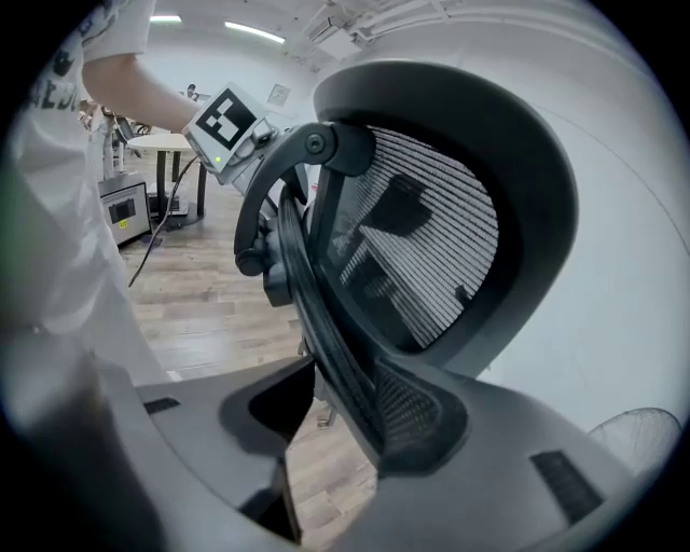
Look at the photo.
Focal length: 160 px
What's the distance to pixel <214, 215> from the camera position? 144.5 centimetres
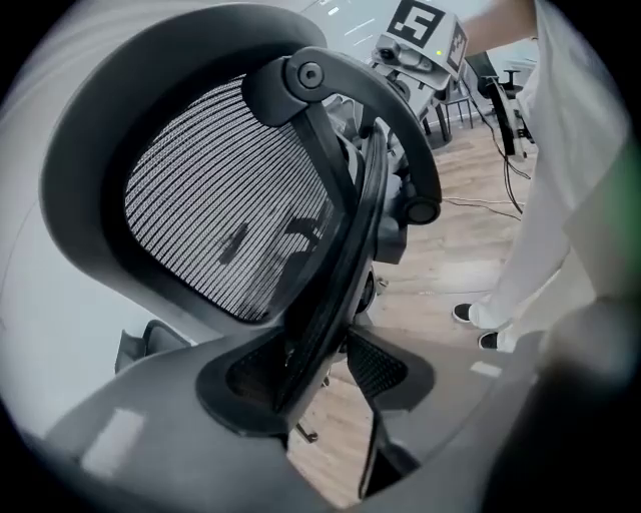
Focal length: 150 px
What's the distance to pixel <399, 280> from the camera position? 102.6 centimetres
